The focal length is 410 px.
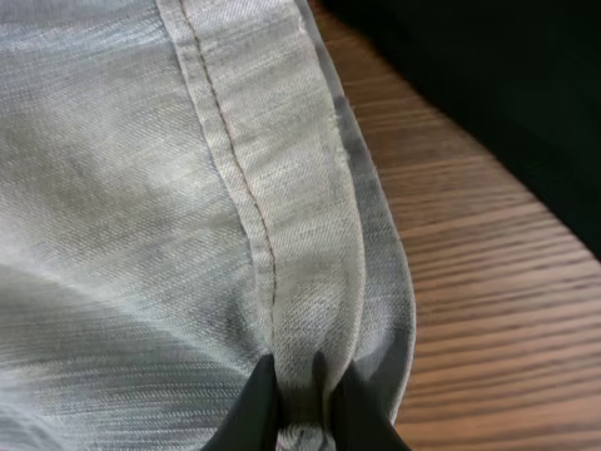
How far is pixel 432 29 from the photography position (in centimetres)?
13.9

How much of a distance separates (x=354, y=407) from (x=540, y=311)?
149 millimetres

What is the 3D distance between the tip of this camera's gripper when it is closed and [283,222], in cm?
7.0

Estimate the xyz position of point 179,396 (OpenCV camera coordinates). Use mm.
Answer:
(-51, 72, 173)

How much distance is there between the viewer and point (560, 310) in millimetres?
177

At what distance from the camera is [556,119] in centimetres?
14.7

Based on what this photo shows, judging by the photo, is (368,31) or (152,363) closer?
(368,31)

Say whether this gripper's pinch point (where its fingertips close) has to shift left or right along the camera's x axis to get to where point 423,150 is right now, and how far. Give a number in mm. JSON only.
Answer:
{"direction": "right", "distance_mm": 46}

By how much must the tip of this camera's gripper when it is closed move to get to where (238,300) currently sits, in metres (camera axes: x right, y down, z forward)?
(-0.026, -0.006, 0.064)

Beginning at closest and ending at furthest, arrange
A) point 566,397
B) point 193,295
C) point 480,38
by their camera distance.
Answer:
point 480,38 → point 193,295 → point 566,397

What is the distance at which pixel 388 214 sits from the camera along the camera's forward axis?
16.4 cm

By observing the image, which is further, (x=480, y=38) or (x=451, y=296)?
(x=451, y=296)

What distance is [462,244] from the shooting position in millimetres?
169

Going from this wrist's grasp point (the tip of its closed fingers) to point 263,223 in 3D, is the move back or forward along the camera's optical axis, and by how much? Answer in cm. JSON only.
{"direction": "forward", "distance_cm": 6.0}

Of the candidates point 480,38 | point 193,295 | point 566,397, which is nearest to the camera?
point 480,38

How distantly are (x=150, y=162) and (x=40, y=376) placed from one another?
10.0 cm

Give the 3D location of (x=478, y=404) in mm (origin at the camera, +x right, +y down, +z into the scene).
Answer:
(88, 88, 197)

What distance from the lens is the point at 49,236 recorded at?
0.514 feet

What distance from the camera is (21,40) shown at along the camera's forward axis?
5.61 inches

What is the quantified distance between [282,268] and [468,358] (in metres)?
0.104

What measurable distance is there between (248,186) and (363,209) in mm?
46

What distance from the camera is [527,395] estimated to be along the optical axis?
19.4cm

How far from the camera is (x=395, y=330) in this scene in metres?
0.172

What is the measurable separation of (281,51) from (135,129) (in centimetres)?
6.0

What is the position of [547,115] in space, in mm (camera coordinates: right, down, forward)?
(92, -41, 147)

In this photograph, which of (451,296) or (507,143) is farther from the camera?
(451,296)

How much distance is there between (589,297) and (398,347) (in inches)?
3.45
